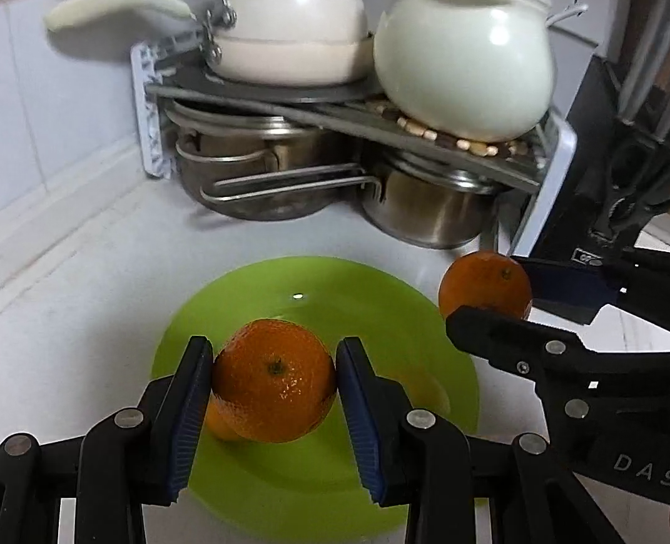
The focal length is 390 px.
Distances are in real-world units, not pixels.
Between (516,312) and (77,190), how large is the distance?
1.271 ft

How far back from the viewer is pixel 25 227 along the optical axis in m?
0.271

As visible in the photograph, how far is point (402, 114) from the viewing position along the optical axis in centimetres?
29.4

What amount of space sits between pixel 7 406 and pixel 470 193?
424 mm

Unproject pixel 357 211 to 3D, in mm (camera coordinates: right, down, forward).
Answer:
(25, -66, 421)

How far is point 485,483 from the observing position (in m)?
0.070

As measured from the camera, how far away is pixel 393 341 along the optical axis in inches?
11.44

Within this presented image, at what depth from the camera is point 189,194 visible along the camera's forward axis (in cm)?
40.6

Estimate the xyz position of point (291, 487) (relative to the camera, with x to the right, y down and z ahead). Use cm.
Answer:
(-2.1, 12.4, 19.6)

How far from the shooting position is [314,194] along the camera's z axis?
377 mm

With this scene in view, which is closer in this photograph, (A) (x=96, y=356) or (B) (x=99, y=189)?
(A) (x=96, y=356)

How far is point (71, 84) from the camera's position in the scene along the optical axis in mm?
271

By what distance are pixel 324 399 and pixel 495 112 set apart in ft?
0.772

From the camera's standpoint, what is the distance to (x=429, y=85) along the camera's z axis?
0.245 meters

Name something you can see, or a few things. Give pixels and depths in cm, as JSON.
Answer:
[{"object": "corner rack", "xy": [340, 108], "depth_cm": 30.1}, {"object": "green plate", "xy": [253, 299], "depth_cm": 29.4}]

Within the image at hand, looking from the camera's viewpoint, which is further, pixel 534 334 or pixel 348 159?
pixel 348 159

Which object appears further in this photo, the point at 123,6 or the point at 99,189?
the point at 99,189

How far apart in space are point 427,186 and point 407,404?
27.8cm
